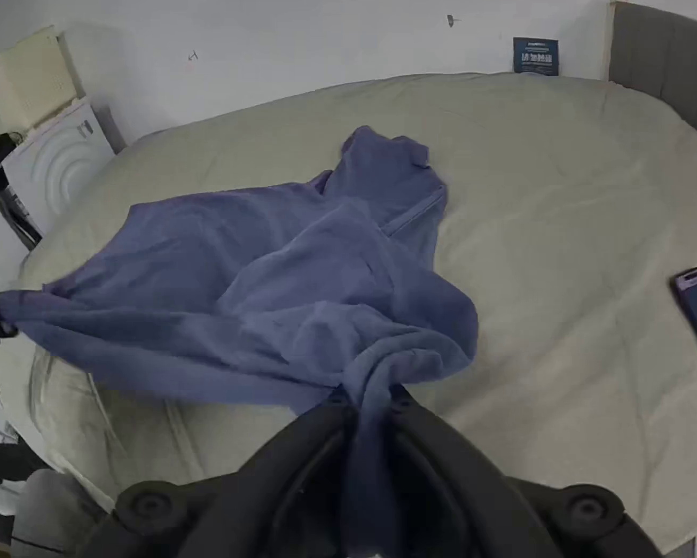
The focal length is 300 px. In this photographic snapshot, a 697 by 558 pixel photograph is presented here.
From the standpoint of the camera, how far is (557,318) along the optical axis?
0.235m

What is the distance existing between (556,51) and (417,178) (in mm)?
963

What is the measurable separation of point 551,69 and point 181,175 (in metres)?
1.236

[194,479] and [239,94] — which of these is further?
[239,94]

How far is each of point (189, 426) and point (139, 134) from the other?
1551 millimetres

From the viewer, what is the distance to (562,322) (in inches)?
9.11

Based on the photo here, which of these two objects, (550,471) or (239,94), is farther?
(239,94)

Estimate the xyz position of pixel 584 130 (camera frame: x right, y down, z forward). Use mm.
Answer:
(447, -278, 412)

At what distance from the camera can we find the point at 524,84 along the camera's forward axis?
0.634 meters

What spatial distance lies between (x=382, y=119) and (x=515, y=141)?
0.285 meters

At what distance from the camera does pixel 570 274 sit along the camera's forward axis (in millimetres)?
257

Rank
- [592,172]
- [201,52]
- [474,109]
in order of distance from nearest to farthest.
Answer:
[592,172]
[474,109]
[201,52]

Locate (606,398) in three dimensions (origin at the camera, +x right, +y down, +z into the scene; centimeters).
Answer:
(21.0, 10.7, 17.9)

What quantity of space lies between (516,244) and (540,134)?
30.3 cm

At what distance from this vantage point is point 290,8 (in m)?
0.741

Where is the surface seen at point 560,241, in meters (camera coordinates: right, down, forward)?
(0.237, -0.039, 0.283)

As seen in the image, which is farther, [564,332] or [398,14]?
[398,14]

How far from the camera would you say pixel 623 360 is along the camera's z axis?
0.625ft

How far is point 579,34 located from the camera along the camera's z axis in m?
0.606

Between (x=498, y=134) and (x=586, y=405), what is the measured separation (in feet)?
1.510

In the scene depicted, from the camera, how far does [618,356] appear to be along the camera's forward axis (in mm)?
194

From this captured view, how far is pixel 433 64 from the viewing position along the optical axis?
0.841 metres

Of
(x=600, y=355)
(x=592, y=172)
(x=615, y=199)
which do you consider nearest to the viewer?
(x=600, y=355)
